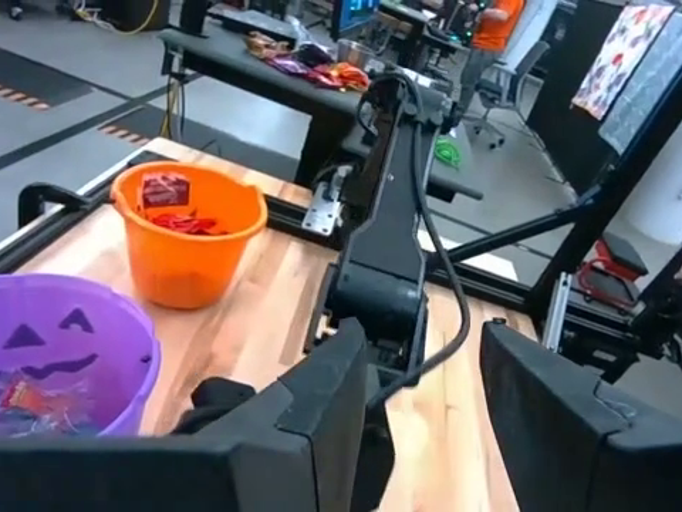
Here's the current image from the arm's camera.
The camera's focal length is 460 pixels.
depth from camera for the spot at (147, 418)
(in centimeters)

46.0 centimeters

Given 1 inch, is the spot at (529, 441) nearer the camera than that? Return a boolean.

false

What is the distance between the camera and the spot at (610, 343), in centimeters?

82.0 centimeters

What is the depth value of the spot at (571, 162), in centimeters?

460.7 centimeters

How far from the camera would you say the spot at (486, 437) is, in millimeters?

558 millimeters

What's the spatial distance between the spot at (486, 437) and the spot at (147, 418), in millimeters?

388 millimeters

